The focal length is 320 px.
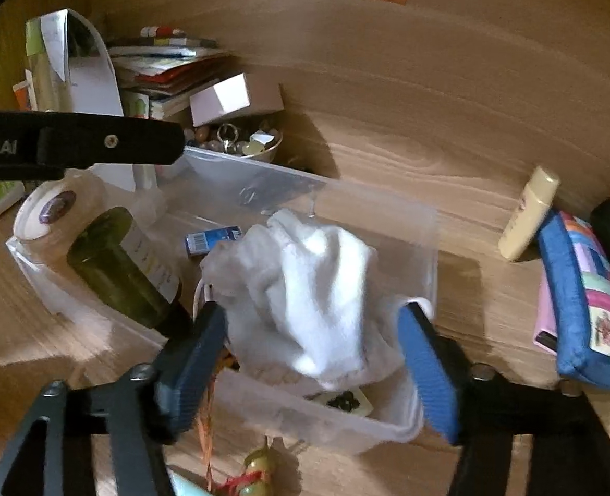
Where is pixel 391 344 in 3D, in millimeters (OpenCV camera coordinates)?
(38, 43, 134)

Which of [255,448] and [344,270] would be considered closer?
[344,270]

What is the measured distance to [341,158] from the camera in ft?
1.142

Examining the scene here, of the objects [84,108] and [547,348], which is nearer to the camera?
[547,348]

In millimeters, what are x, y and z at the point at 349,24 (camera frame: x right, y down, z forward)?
(42, -213, 253)

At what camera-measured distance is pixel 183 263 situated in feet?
0.834

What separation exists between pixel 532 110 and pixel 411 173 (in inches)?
5.93

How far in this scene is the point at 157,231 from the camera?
0.919 ft

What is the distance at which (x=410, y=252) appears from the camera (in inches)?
9.48

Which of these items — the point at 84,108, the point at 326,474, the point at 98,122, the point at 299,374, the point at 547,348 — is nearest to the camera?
the point at 98,122

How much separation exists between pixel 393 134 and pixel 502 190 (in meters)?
0.134

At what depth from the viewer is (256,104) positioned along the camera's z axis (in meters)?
0.279

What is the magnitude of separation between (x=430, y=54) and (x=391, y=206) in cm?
16.1

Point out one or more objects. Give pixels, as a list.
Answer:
- clear bin (425,215)

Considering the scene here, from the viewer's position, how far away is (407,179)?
0.333m

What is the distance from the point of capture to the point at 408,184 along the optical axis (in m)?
0.336

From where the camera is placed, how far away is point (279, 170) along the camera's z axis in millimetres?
232

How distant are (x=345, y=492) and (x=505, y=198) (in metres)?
0.314
